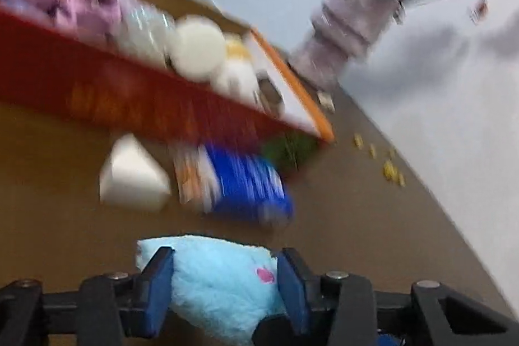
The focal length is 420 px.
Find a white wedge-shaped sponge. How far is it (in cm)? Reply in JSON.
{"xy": [133, 176], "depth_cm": 25.5}
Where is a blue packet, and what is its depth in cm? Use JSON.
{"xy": [247, 185], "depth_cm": 31.7}
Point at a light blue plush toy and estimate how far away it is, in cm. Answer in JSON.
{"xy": [220, 286], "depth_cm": 14.4}
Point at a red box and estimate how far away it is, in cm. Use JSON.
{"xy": [97, 84], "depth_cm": 26.7}
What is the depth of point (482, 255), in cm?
67.6
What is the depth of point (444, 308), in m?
0.087
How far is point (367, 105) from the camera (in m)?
0.953
